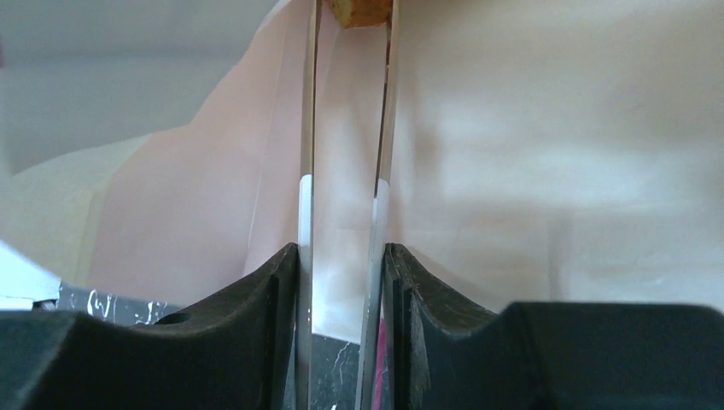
How much distance separates the camera from the surface at column 610, row 31? In centimetres, please. Round it.
The surface at column 610, row 31 lies at roughly 17 cm from the camera.
Compute the depth of the surface at column 676, row 72 in camera coordinates. In centimetres, please. Round it.
Measured from the camera, the surface at column 676, row 72 is 16 cm away.
Could you estimate how far the surface at column 542, row 266 is from the camera? In centimetres, please. Round it.
The camera sees the surface at column 542, row 266 at a depth of 18 cm.
Estimate the camera's range to the surface at column 297, row 336. In centimetres, please. Round it.
The surface at column 297, row 336 has a depth from the camera of 14 cm.
what's the real distance the surface at column 297, row 336 to the surface at column 676, row 72
In centimetres, please. Round it.
distance from the surface at column 297, row 336 to the surface at column 676, row 72 is roughly 19 cm
In this image, is the surface at column 286, row 254 over 8 cm away from the camera?
Yep
How far does the camera sit from the surface at column 684, row 106? In centimetres, please. Round it.
Measured from the camera, the surface at column 684, row 106 is 16 cm away.
What is the direct line distance between the surface at column 610, row 31 and the surface at column 286, row 254? In centimetres, please. Round it.
Going straight from the surface at column 610, row 31 to the surface at column 286, row 254 covers 18 cm.
